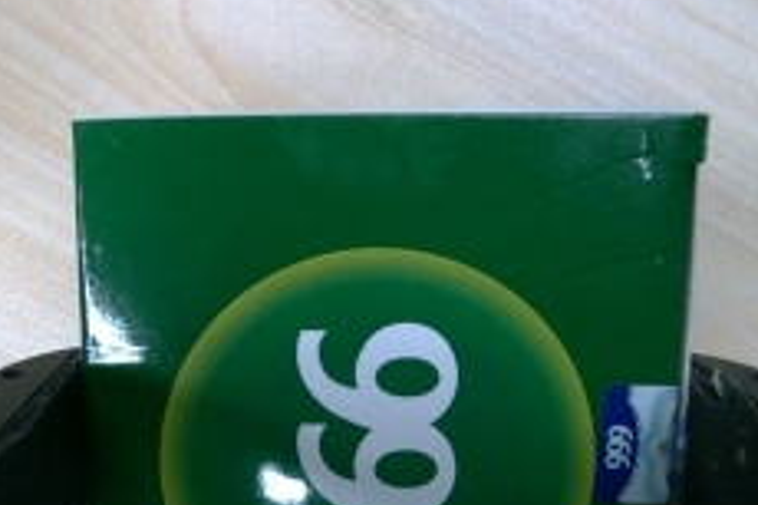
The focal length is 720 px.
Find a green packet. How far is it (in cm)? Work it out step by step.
Location: (383, 285)
Edges: (87, 427), (673, 427)
Span in pixels = 673 - 87 = 586 px
Actual span ≈ 6.6 cm
Distance = focal length × actual span / span in pixels = 720 × 6.6 / 586 = 8.1 cm
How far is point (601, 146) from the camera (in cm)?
7.5
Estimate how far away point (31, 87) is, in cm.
15.8
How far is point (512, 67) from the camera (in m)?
0.155
